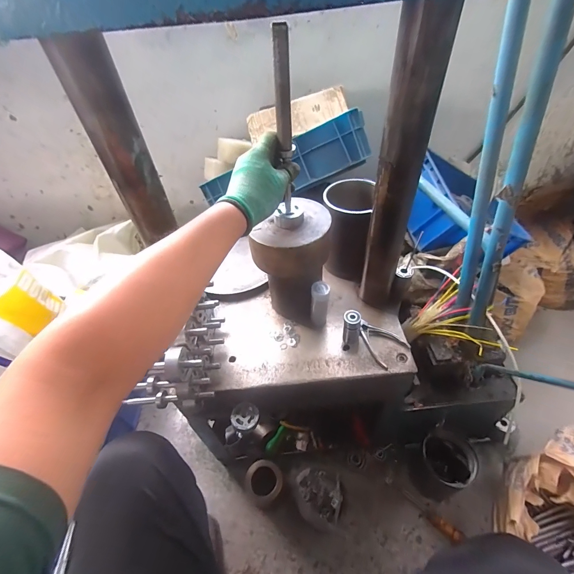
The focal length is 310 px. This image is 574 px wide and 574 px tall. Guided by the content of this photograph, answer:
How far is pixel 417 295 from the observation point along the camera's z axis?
0.82 m

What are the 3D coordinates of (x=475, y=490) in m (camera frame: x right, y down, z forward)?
(0.480, 0.517, 0.794)

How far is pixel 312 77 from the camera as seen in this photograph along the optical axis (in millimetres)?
897

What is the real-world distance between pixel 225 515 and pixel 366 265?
0.72m

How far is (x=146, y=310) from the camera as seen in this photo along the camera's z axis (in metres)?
0.29

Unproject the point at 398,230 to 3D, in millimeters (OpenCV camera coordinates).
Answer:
(195, -98, 543)

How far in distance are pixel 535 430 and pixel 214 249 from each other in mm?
968

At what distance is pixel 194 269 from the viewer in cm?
34.6

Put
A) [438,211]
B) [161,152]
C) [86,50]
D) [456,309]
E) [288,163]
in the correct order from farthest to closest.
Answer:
[161,152], [438,211], [456,309], [288,163], [86,50]

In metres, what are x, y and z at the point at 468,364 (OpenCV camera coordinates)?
(0.385, 0.164, 0.662)

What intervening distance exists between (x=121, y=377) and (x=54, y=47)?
0.34 metres

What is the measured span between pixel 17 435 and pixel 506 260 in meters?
1.29

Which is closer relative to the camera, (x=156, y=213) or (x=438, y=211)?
(x=156, y=213)

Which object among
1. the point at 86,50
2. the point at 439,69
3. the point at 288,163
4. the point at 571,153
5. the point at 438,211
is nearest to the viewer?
the point at 86,50

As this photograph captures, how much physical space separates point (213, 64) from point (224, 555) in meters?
1.25

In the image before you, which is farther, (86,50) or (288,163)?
(288,163)

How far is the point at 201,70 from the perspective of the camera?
85.2cm

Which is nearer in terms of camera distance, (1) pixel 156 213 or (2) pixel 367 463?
(1) pixel 156 213

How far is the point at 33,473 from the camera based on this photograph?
0.21 metres

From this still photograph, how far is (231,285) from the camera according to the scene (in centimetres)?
72.7

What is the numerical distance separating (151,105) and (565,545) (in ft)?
4.83

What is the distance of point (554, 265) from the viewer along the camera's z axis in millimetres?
1093

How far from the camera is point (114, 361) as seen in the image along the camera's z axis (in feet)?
0.89
